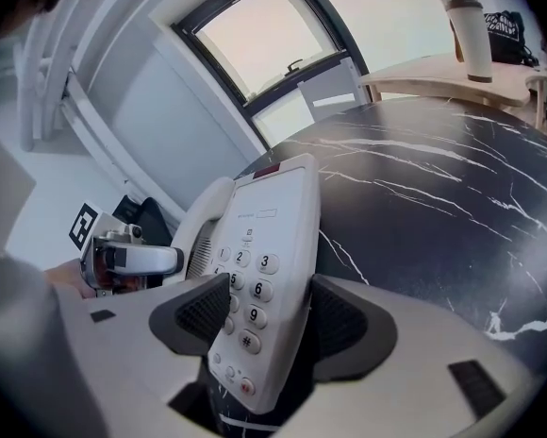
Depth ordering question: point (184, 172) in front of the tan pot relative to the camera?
no tan pot in view
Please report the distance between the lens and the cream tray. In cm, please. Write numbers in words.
no cream tray in view
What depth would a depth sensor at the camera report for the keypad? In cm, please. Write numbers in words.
ten centimetres
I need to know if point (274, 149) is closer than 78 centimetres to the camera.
yes
